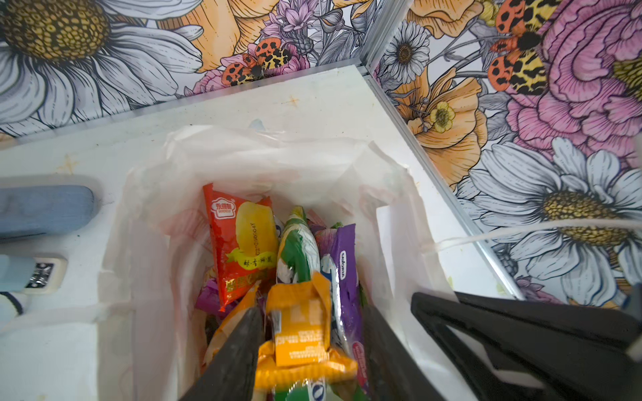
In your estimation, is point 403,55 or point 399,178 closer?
point 399,178

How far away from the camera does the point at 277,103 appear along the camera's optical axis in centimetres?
46.4

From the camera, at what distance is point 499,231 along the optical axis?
500mm

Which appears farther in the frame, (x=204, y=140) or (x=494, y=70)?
(x=494, y=70)

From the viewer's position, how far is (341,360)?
0.138m

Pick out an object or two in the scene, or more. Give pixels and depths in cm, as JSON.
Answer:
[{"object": "bright orange packet", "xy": [298, 333], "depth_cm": 13.1}, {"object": "purple packet", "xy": [343, 264], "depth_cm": 19.6}]

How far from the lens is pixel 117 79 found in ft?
1.139

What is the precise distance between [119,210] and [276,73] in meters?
0.480

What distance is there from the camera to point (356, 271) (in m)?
0.203

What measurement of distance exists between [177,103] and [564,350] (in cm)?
53.1

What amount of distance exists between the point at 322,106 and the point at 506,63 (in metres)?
0.333

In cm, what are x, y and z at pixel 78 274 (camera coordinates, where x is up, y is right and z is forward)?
(-9.9, -30.1, 28.9)

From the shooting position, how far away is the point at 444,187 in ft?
1.711

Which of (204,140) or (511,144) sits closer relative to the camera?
(204,140)

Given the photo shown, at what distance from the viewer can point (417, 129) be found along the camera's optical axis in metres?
0.583

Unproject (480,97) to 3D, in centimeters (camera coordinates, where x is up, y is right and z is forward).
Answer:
(17.5, 32.7, 43.9)

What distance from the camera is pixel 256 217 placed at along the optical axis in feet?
0.657

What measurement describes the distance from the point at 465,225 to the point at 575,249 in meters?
0.166
